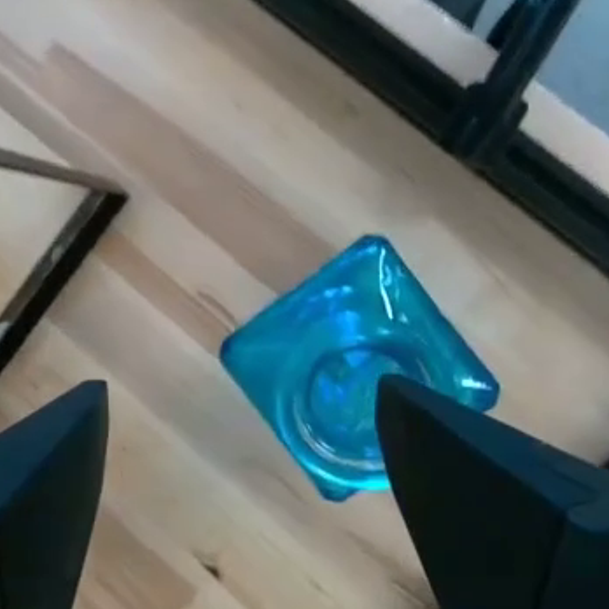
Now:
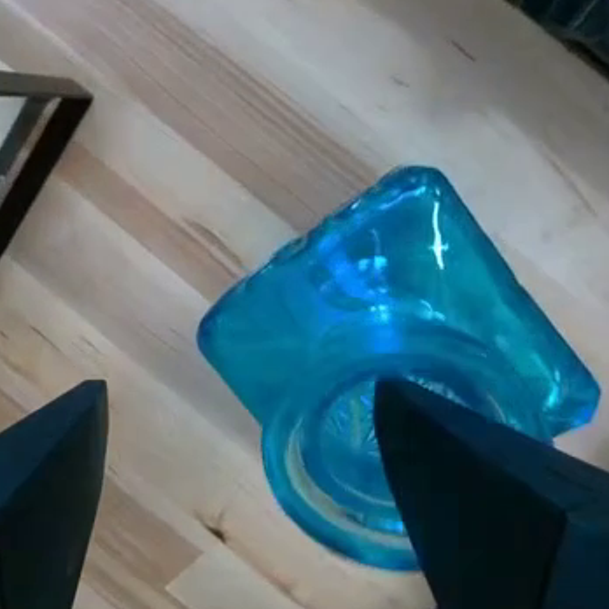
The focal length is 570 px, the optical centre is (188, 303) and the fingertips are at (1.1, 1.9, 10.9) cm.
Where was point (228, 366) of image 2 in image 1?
[240, 368]
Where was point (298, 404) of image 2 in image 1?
[294, 387]
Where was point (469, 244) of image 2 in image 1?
[405, 281]
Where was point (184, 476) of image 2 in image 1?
[185, 516]
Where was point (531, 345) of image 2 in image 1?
[448, 348]
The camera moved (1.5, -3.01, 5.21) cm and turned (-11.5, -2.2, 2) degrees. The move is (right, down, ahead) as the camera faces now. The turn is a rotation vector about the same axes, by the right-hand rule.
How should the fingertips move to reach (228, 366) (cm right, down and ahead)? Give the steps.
In image 1: (240, 368)
Lens distortion: small
Without the rotation = (240, 368) rotated by (11.5, 2.2, -2) degrees = (262, 251)
Disparity in y = 251 - 366 = -115 px
Pixels from centre = 251 - 303 = -52 px
Depth = (focal length * move down - pixels from centre * move ahead) / disparity = (570 * (-3.01) - (-52) * 5.21) / (-115) = (-1715.7 - (-270.92)) / (-115) = -1444.78 / (-115) = 12.6 cm
Right of the camera = (x - centre x) * depth / focal length = (228 - 188) * 12.6 / 570 = 0.9 cm
Down from the camera = (y - centre y) * depth / focal length = (366 - 303) * 12.6 / 570 = 1.4 cm
From the fingertips = (right, down, depth) - fingertips = (0.9, 1.4, 12.6) - (1.1, 1.9, 10.9) = (-0.2, -0.5, 1.7) cm
Between the fingers? no
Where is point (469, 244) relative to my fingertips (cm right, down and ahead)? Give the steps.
In image 1: (405, 281)
Lens distortion: small
Without the rotation = (405, 281) rotated by (11.5, 2.2, -2) degrees = (435, 154)
Disparity in y = 154 - 244 = -90 px
Pixels from centre = 154 - 303 = -149 px
Depth = (focal length * move down - pixels from centre * move ahead) / disparity = (570 * (-3.01) - (-149) * 5.21) / (-90) = (-1715.7 - (-776.29)) / (-90) = -939.41 / (-90) = 10.4 cm
Right of the camera = (x - centre x) * depth / focal length = (469 - 188) * 10.4 / 570 = 5.1 cm
Down from the camera = (y - centre y) * depth / focal length = (244 - 303) * 10.4 / 570 = -1.1 cm
From the fingertips = (right, down, depth) - fingertips = (5.1, -1.1, 10.4) - (1.1, 1.9, 10.9) = (4.0, -3.0, -0.5) cm
Between the fingers? no
